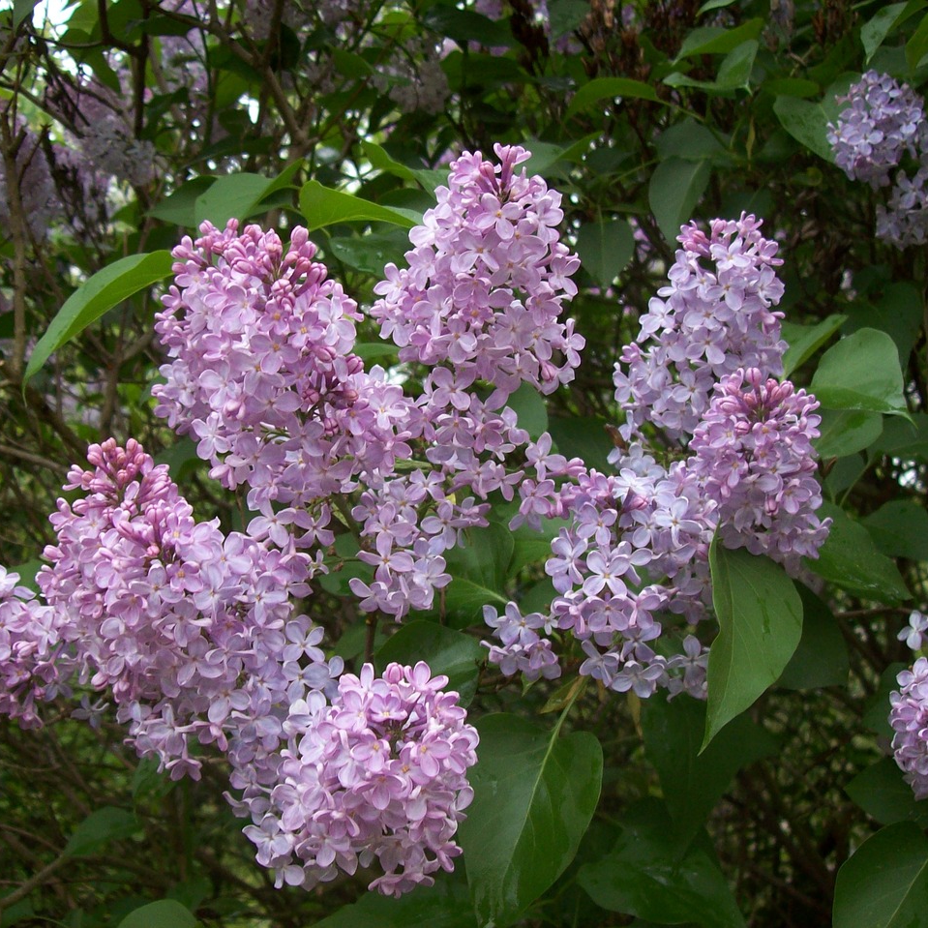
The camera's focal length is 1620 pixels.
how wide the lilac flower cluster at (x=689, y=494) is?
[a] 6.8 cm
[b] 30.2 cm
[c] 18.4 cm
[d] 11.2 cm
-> d
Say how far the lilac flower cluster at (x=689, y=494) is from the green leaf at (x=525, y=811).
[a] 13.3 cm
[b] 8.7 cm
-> a
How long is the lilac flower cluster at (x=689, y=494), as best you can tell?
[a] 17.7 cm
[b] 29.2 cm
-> a
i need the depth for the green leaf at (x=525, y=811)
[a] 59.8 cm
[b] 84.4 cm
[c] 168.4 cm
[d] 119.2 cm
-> a
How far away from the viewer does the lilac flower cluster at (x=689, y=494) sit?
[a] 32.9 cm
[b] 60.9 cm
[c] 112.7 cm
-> b
